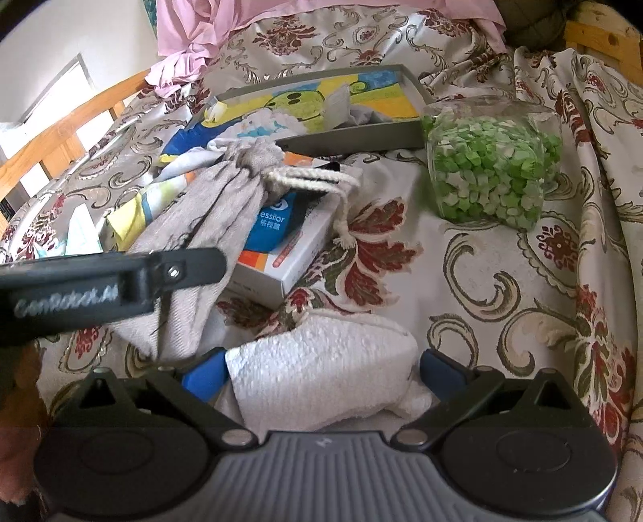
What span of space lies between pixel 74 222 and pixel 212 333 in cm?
17.6

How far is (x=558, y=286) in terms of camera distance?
0.153 meters

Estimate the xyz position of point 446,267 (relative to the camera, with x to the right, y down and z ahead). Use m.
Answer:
(0.084, -0.009, 0.195)

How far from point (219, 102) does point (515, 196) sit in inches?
20.47

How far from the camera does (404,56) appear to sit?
431mm

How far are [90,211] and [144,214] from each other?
0.152 metres

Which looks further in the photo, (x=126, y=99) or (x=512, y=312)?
(x=126, y=99)

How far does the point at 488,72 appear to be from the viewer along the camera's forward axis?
437mm

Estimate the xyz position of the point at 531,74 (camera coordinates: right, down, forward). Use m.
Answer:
(0.364, -0.363, 0.337)

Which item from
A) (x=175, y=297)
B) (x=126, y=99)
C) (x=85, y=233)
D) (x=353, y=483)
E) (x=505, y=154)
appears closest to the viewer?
(x=353, y=483)

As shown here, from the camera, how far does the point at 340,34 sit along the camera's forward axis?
0.479 metres

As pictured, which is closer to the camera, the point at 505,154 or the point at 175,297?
the point at 175,297

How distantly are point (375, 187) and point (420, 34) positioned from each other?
479mm

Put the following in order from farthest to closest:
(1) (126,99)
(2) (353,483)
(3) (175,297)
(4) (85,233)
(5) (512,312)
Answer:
(1) (126,99), (4) (85,233), (5) (512,312), (3) (175,297), (2) (353,483)

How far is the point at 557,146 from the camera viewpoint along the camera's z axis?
18.2cm

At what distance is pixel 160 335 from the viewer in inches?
5.21

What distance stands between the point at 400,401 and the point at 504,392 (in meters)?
0.050

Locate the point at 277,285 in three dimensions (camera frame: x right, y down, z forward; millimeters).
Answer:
(-28, 3, 172)

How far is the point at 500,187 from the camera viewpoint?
0.192 m

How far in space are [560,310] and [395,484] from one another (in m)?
0.167

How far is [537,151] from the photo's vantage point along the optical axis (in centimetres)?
16.3

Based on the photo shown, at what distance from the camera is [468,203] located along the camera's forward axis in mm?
216
